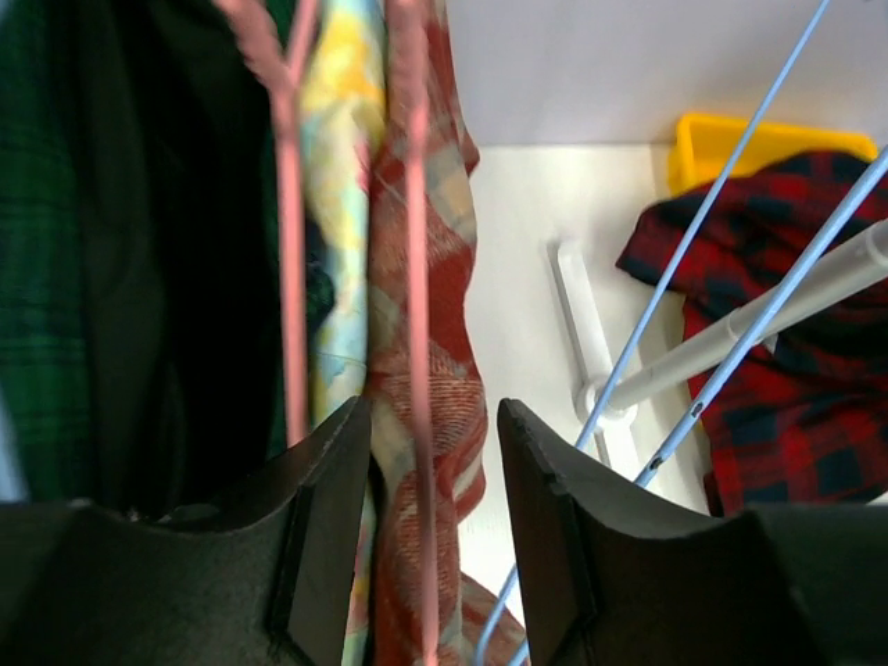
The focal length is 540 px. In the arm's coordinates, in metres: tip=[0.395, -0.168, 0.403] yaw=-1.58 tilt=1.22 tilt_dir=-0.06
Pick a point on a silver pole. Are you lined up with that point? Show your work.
Silver pole: pixel (855, 264)
Going straight down, the gripper lands at: (391, 498)
Error right in the image ≈ 0.186 m
Error up in the image ≈ 0.079 m
Image right, in the arm's axes = (cos(yaw), sin(yaw)) = (cos(-1.58), sin(-1.58)) = (-0.009, -1.000)
Image up, in the arm's axes = (-sin(yaw), cos(yaw)) = (1.000, -0.009)
Move = error right × image right + error up × image up = 0.186 × (-0.009, -1.000) + 0.079 × (1.000, -0.009) = (0.077, -0.187) m
Goal = tip + move = (0.395, -0.168) + (0.077, -0.187) = (0.472, -0.355) m
Distance to move = √(0.077² + (-0.187)²) = 0.202 m
Lined up (within 0.02 m)? 0.202 ≥ 0.02, so no
